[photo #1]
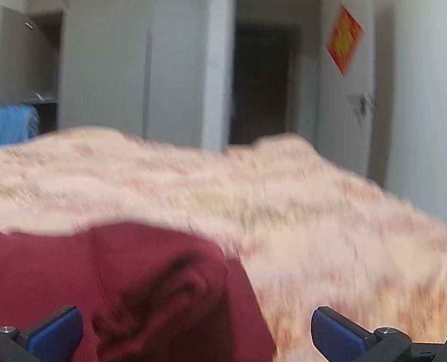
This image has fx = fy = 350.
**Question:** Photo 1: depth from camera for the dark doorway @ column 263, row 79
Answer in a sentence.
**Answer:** The z-distance from the camera to the dark doorway @ column 263, row 79 is 14.7 ft.

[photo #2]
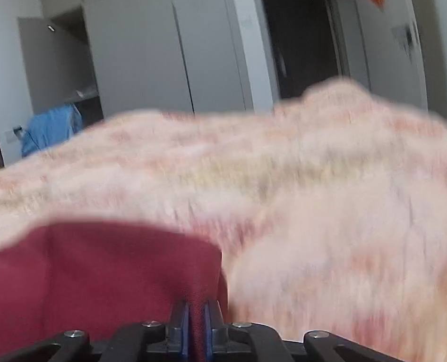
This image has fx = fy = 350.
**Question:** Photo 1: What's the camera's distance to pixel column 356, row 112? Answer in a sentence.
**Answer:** The distance from the camera to pixel column 356, row 112 is 7.7 ft.

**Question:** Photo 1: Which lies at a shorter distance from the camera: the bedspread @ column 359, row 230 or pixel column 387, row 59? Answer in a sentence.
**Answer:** Of the two, the bedspread @ column 359, row 230 and pixel column 387, row 59, the one nearest the camera is the bedspread @ column 359, row 230.

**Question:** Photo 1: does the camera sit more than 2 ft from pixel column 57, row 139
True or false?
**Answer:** True

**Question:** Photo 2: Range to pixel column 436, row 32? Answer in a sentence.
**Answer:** From the lens, pixel column 436, row 32 is about 6.7 ft away.

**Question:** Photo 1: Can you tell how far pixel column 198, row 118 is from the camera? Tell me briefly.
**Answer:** Pixel column 198, row 118 sits 9.9 ft from the camera.

